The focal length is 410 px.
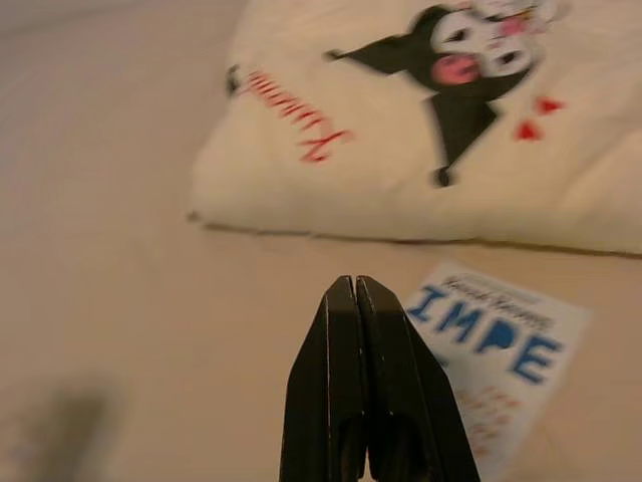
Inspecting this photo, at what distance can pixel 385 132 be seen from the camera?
1.266 ft

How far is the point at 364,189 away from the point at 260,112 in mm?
136

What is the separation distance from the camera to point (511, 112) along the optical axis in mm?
372

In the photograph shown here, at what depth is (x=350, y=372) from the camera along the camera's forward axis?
0.073m

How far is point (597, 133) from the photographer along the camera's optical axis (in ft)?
1.163

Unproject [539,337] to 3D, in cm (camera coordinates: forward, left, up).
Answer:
(36.5, -19.5, -8.9)

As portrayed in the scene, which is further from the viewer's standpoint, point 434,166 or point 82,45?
point 82,45

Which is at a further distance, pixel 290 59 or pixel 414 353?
pixel 290 59

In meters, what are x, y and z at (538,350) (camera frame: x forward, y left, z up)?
(0.359, -0.191, -0.099)

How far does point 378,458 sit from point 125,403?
392 mm

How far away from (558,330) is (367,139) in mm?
245

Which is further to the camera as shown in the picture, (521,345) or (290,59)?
(290,59)

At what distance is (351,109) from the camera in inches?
15.89

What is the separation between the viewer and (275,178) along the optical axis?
40.3 centimetres

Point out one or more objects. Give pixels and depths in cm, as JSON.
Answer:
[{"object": "white booklet", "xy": [502, 351], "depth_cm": 36.1}]

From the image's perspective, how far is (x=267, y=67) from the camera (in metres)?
0.455

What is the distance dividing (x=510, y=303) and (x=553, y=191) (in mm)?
109

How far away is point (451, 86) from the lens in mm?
395
